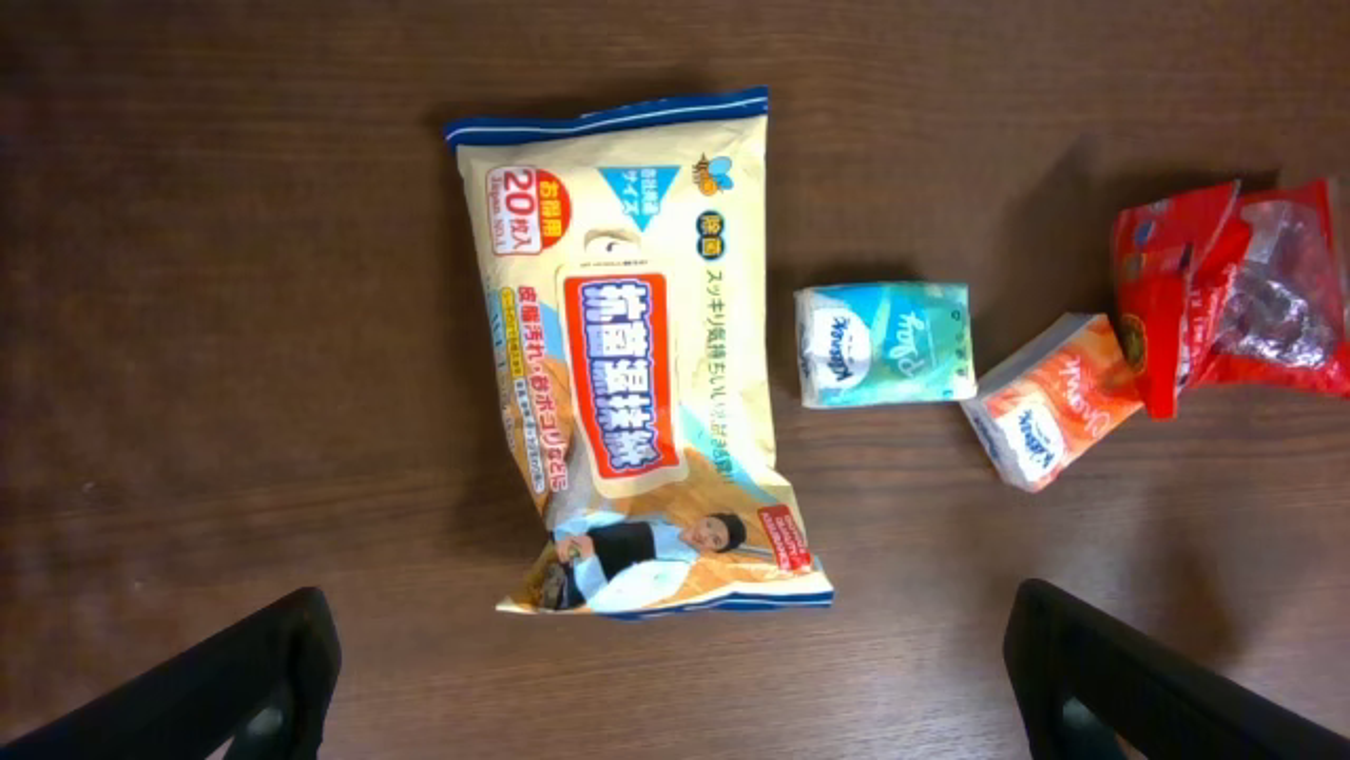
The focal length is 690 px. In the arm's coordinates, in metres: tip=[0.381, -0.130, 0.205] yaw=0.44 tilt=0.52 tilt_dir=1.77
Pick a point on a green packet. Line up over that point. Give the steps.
Green packet: at (882, 330)
Spot straight below the gripper: (611, 487)
Offset right in the image ≈ 0.118 m
Offset up in the image ≈ 0.066 m
Image right, in the arm's axes = (cos(yaw), sin(yaw)) = (cos(0.44), sin(0.44)) = (0.905, 0.426)
Image up, in the arm's axes = (-sin(yaw), cos(yaw)) = (-0.426, 0.905)
Move = offset right × image right + offset up × image up = 0.118 × (0.905, 0.426) + 0.066 × (-0.426, 0.905) = (0.079, 0.110) m
Target = tip + move = (0.381, -0.130) + (0.079, 0.110) = (0.460, -0.020) m
Distance to move = √(0.079² + 0.110²) = 0.135 m
Lined up before moving (within 0.02 m)? 0.135 ≥ 0.02, so no
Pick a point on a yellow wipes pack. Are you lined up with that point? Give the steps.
Yellow wipes pack: at (616, 193)
Spot straight below the gripper: (611, 487)
Offset right in the image ≈ 0.002 m
Offset up in the image ≈ 0.119 m
Image right, in the arm's axes = (cos(yaw), sin(yaw)) = (cos(0.44), sin(0.44)) = (0.905, 0.426)
Image up, in the arm's axes = (-sin(yaw), cos(yaw)) = (-0.426, 0.905)
Move = offset right × image right + offset up × image up = 0.002 × (0.905, 0.426) + 0.119 × (-0.426, 0.905) = (-0.049, 0.109) m
Target = tip + move = (0.381, -0.130) + (-0.049, 0.109) = (0.332, -0.021) m
Distance to move = √((-0.049)² + 0.109²) = 0.120 m
Lined up (within 0.02 m)? 0.120 ≥ 0.02, so no
